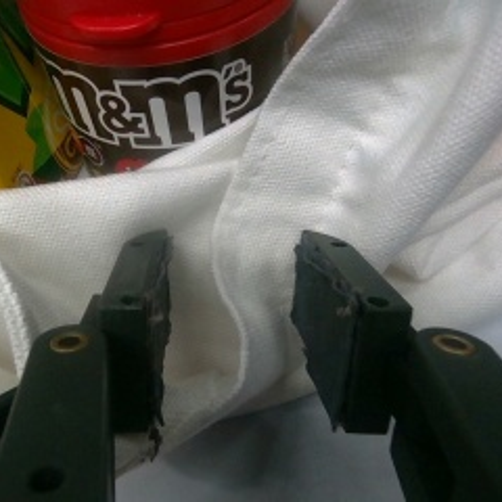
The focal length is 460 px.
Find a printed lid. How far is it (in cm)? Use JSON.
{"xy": [101, 32], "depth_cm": 8.1}
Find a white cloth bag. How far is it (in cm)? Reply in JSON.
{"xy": [415, 149], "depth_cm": 9.2}
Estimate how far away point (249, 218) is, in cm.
10.3
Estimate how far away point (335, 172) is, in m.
0.10
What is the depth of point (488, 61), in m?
0.08
